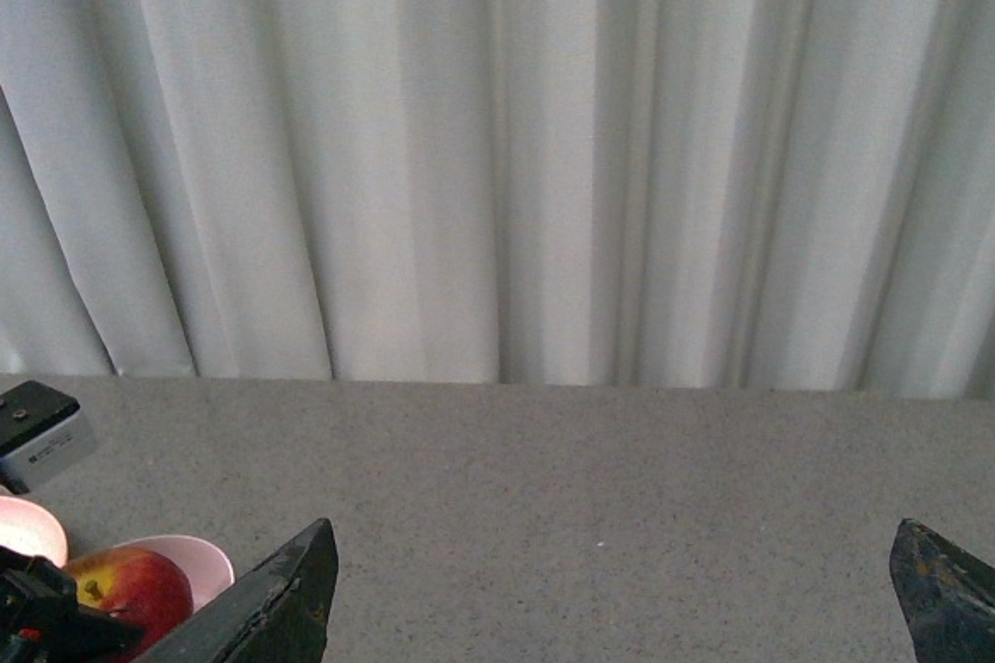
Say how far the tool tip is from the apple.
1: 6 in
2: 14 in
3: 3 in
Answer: 2
